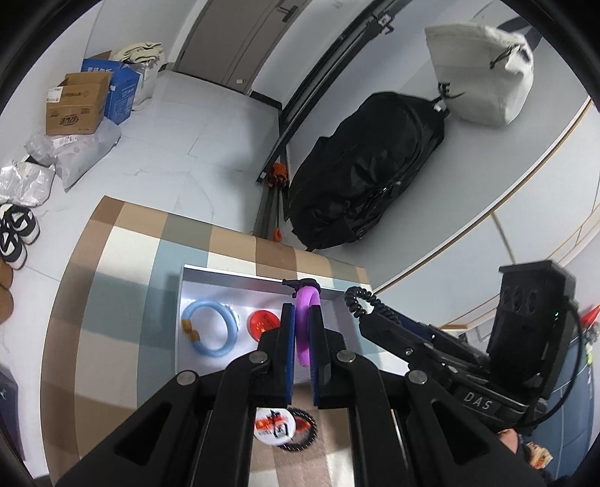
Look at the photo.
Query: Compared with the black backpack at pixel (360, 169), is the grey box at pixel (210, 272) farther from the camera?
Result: No
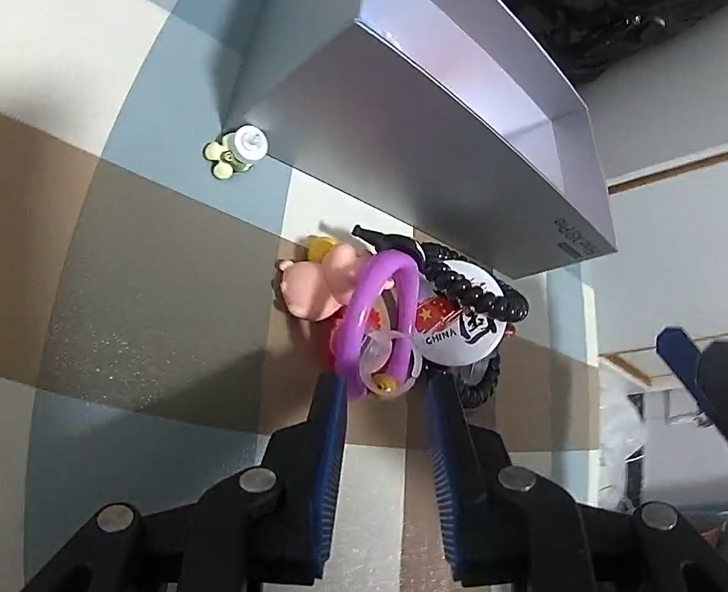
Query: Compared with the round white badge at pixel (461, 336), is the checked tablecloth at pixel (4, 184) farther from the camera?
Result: No
